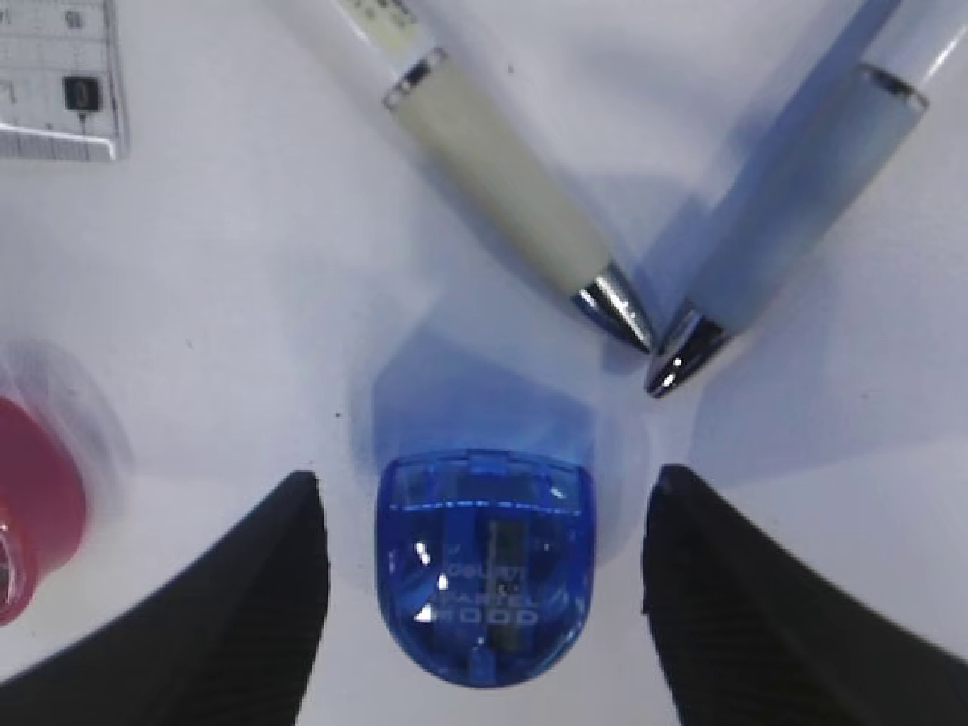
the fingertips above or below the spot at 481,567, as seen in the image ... Above.
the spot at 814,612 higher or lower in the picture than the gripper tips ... Lower.
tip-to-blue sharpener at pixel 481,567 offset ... 0 millimetres right, 11 millimetres down, 6 millimetres back.
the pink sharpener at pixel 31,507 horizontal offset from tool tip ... 76 millimetres left.
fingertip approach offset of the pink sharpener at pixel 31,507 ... 6 millimetres.
